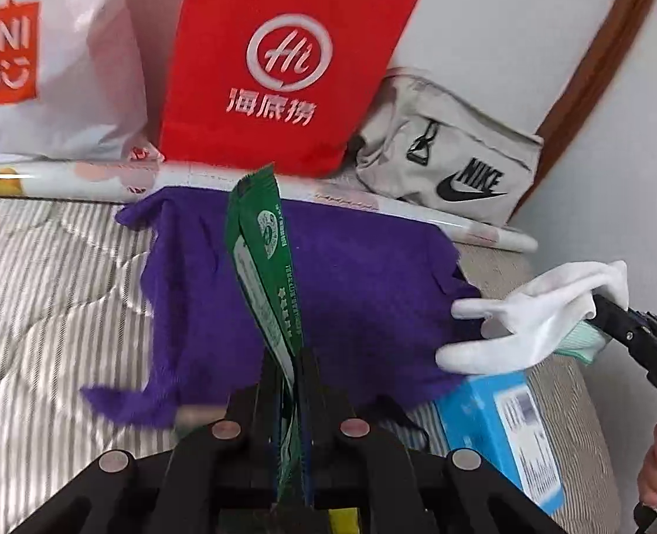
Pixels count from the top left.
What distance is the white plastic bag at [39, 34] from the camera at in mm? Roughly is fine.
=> 165 millimeters.
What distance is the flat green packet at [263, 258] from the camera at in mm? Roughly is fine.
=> 88 millimeters.
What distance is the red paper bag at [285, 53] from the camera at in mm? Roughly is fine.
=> 312 millimeters.
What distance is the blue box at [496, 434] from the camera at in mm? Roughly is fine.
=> 251 millimeters.
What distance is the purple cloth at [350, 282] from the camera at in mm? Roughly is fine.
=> 365 millimeters.
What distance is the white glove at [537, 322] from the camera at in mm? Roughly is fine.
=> 194 millimeters.
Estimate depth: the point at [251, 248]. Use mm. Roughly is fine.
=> 83 millimeters.
